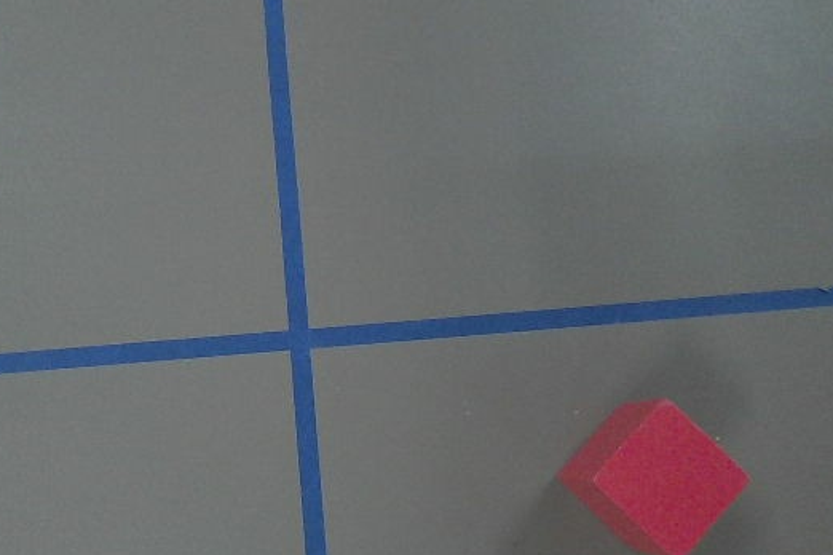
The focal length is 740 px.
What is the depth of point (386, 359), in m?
0.369
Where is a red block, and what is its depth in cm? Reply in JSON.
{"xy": [650, 474], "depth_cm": 31.3}
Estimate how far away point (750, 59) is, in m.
0.389
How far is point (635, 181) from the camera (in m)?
0.381
